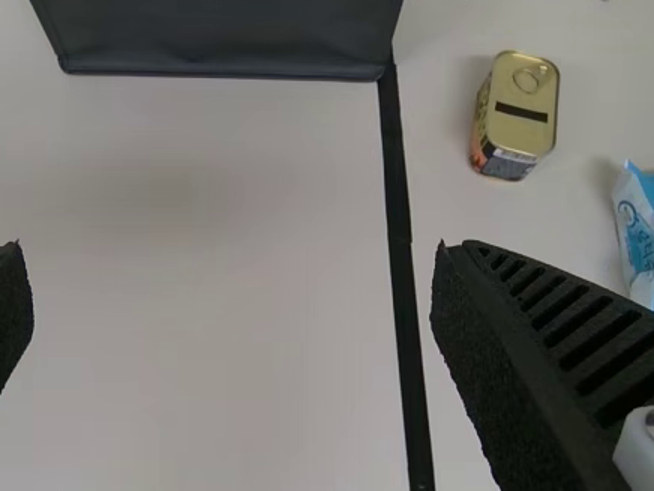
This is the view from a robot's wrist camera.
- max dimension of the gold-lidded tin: 10.6 centimeters.
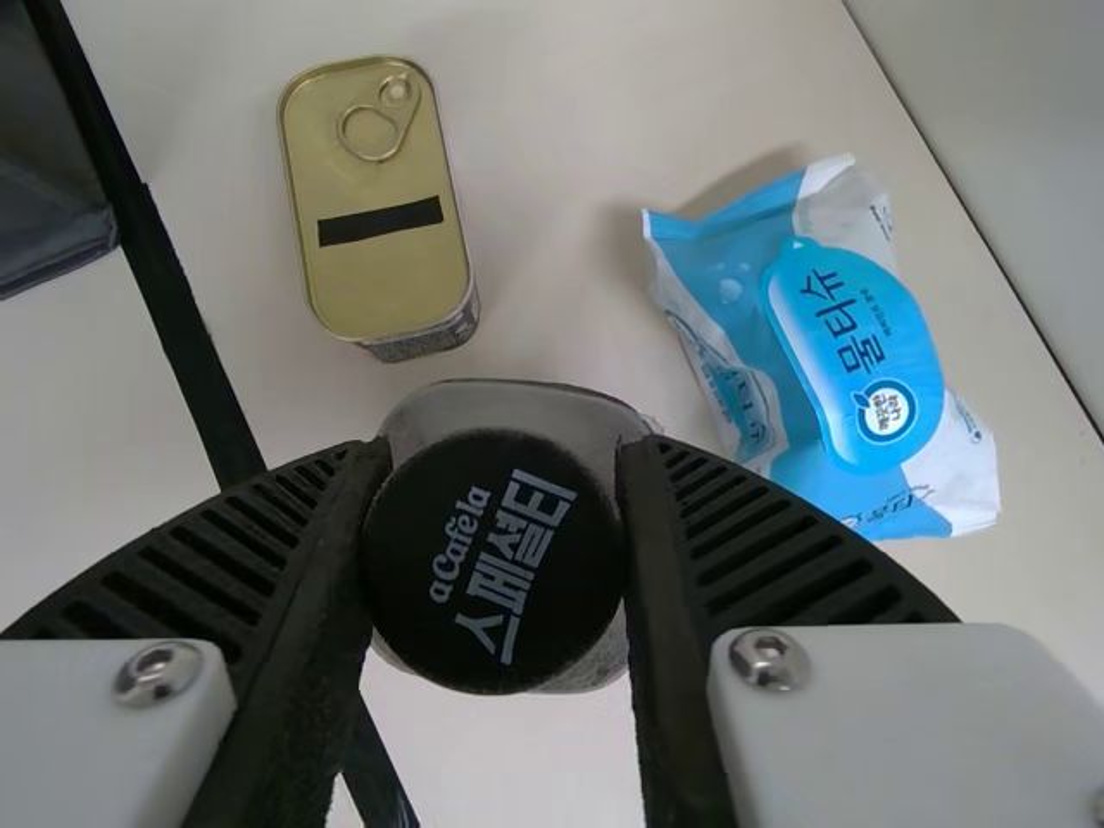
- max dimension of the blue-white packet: 13.7 centimeters.
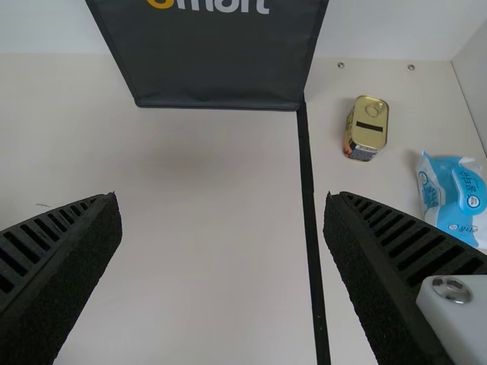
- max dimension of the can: 10.9 centimeters.
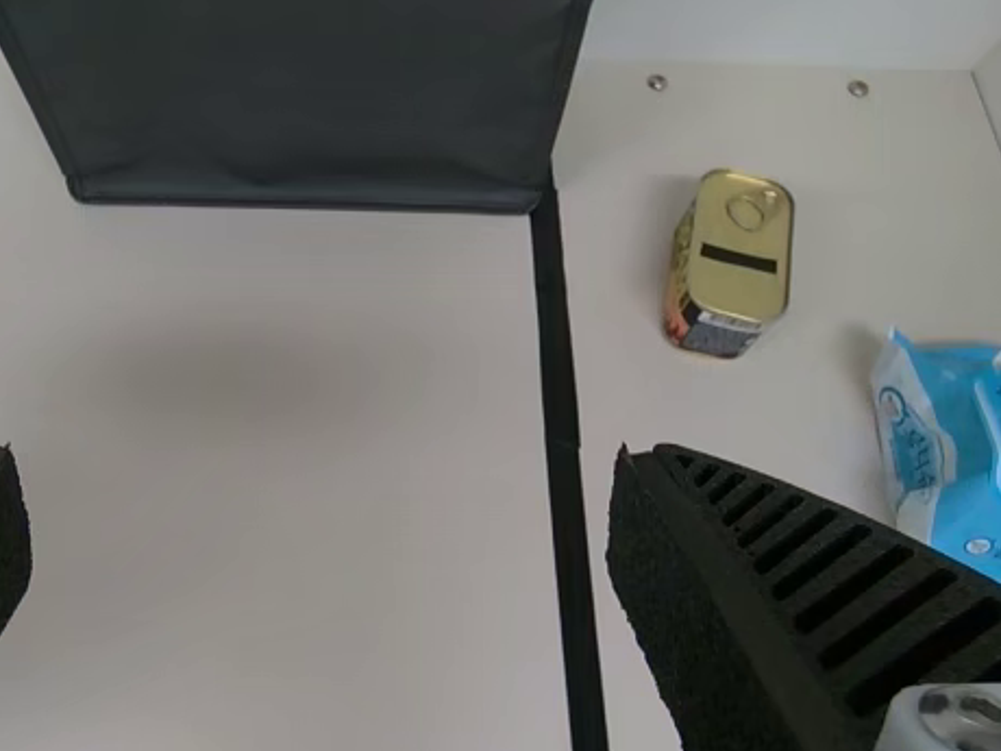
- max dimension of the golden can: 10.7 centimeters.
